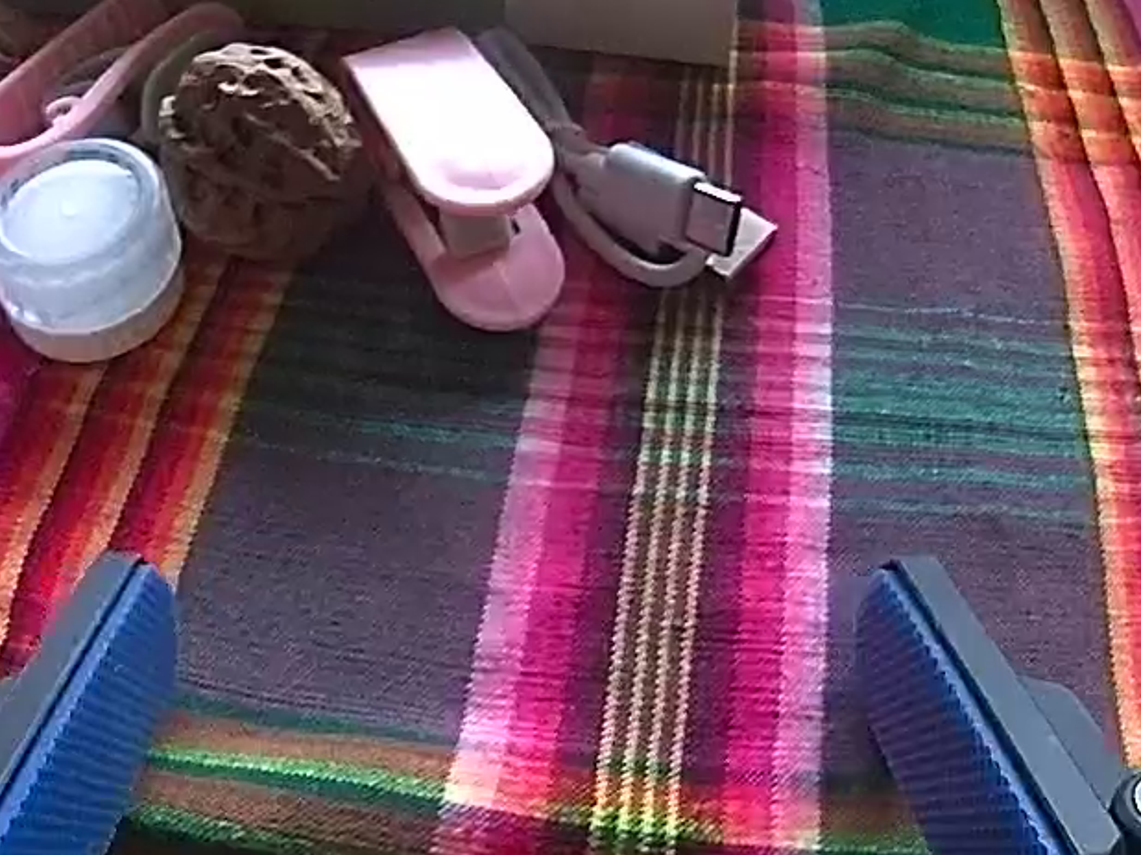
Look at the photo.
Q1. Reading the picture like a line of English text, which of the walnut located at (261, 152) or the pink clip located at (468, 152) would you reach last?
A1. the pink clip

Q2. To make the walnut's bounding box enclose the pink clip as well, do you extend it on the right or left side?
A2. right

